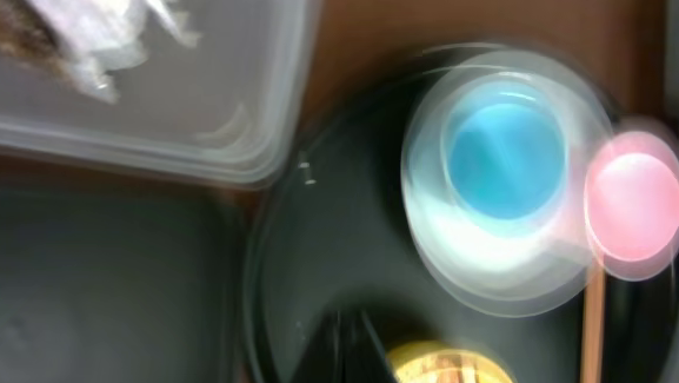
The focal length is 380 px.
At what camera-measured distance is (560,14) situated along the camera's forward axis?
326 mm

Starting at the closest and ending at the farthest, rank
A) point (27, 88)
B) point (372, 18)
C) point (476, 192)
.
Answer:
point (476, 192), point (27, 88), point (372, 18)

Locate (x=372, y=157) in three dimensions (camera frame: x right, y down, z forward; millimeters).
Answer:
(25, -25, 286)

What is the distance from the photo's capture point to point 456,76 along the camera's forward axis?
0.295 meters

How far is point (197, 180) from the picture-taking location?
25.9 cm

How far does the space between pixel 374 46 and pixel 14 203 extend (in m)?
0.260

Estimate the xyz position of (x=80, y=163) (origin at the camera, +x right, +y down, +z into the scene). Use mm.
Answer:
(-164, -18, 244)

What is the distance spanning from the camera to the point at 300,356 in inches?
10.73

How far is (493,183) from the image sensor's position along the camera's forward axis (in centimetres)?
21.6

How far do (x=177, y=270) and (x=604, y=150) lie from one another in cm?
27.8

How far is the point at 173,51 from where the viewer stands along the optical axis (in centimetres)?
25.5

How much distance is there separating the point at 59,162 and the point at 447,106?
0.270 metres

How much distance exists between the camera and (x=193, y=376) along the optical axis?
0.255m

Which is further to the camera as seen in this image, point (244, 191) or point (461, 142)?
point (244, 191)

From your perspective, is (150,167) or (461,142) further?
(150,167)

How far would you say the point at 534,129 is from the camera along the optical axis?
220 mm

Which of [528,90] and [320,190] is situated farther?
[528,90]

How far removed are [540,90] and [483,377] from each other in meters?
0.223

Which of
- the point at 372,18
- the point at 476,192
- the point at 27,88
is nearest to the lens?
the point at 476,192

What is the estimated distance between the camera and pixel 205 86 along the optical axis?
259 mm

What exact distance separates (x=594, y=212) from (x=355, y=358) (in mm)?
217

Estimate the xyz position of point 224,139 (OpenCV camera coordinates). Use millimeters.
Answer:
(-78, -35, 261)

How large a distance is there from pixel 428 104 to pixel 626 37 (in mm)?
212
